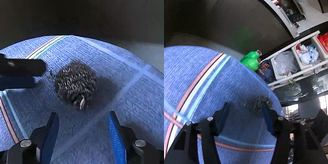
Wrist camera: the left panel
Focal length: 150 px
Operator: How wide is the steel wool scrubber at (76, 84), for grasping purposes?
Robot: 43 mm
